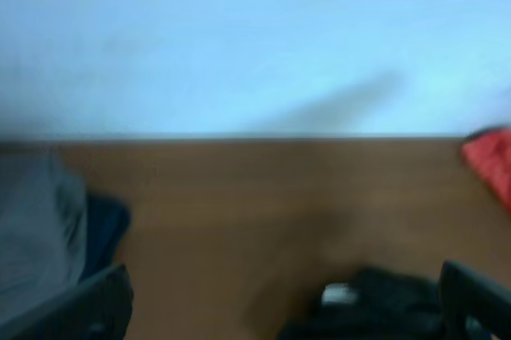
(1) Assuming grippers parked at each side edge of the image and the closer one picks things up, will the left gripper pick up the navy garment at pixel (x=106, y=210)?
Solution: Yes
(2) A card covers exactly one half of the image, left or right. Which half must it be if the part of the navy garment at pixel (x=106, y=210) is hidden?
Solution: Left
